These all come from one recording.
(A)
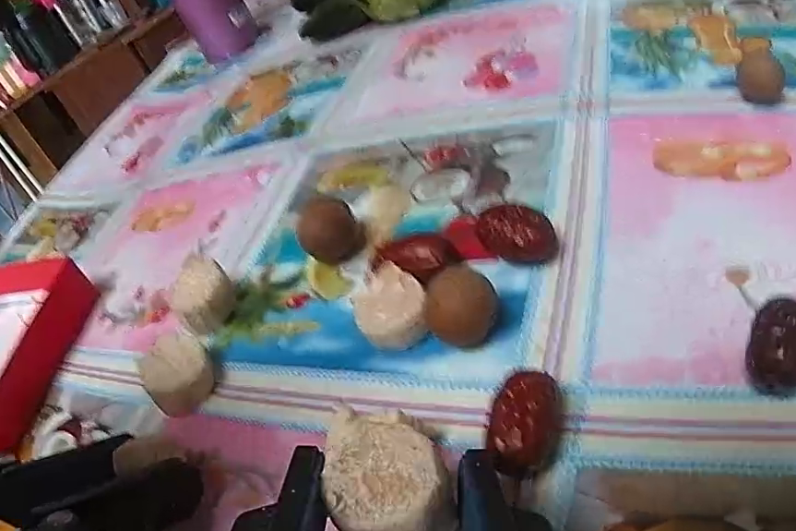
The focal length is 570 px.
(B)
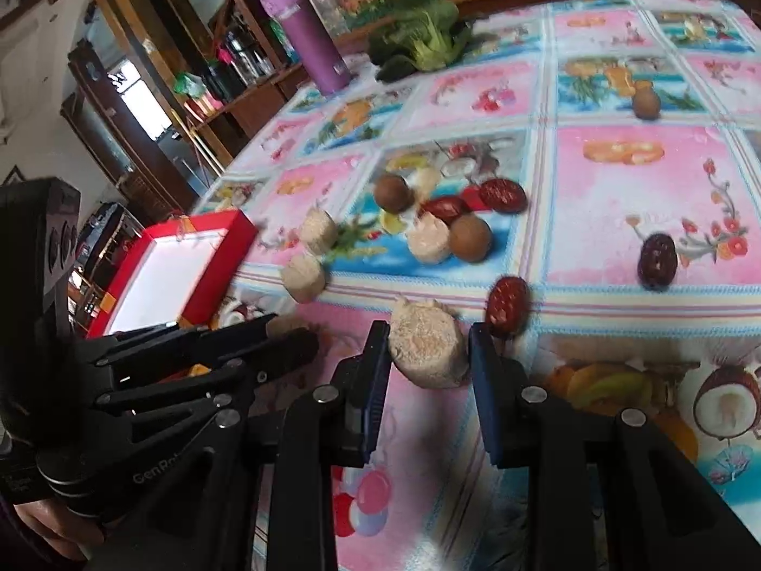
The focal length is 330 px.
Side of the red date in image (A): right.
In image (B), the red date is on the right.
